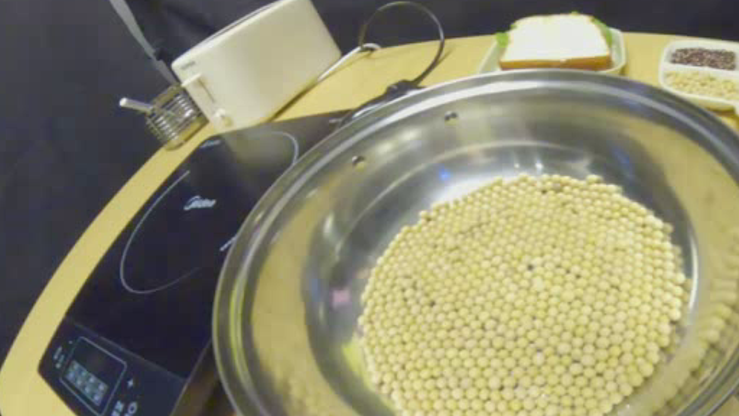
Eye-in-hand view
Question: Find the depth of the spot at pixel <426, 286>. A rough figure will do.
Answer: Approx. 9 inches

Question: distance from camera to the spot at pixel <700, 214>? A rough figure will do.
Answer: Approx. 6 inches

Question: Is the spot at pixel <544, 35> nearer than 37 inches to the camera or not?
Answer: Yes

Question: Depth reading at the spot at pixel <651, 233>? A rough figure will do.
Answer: Approx. 7 inches

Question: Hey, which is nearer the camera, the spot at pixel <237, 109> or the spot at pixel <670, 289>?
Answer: The spot at pixel <670, 289>

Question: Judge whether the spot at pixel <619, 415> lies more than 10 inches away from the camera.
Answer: No

